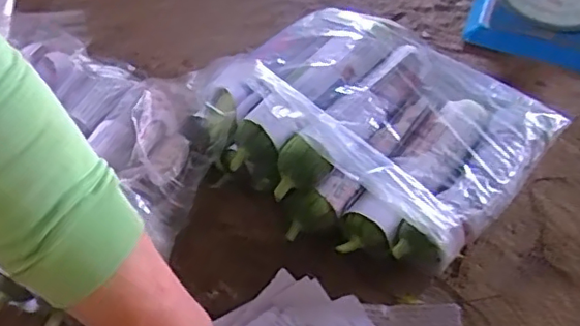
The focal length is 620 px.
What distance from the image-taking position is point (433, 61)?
0.71 meters

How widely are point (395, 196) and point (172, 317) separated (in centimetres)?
28.2

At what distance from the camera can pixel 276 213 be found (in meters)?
0.64

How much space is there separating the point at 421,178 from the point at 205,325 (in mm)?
304

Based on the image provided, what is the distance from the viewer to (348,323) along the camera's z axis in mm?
568

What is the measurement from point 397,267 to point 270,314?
0.13m

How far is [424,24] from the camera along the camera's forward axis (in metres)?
0.90

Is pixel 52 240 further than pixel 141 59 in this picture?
No

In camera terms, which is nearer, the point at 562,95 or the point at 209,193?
the point at 209,193

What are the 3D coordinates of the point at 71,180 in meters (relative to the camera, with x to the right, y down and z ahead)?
(-0.117, 0.009, 0.329)

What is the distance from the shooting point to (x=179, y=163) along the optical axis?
0.62 metres

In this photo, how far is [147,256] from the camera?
0.35 meters

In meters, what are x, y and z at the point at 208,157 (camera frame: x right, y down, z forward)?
(-0.084, -0.005, 0.633)

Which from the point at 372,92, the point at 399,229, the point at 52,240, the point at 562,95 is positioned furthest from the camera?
the point at 562,95

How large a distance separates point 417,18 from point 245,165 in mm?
406

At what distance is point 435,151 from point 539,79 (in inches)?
9.98

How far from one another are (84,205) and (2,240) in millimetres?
45

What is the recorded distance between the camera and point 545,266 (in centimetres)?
61.9

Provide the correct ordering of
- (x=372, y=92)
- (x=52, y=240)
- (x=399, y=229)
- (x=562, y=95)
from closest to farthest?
(x=52, y=240), (x=399, y=229), (x=372, y=92), (x=562, y=95)

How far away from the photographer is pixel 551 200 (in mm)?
675

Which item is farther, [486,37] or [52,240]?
[486,37]

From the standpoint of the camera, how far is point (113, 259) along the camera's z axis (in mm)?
336

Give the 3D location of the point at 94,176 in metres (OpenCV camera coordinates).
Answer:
(-0.107, 0.007, 0.337)
